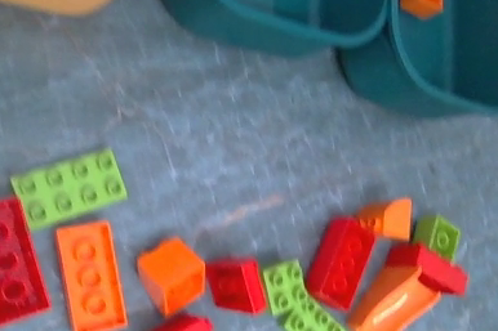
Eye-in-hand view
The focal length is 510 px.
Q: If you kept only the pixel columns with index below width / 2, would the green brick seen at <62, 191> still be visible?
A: Yes.
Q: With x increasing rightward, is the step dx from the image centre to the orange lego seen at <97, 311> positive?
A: No.
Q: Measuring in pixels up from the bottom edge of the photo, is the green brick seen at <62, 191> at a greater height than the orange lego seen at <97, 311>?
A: Yes.
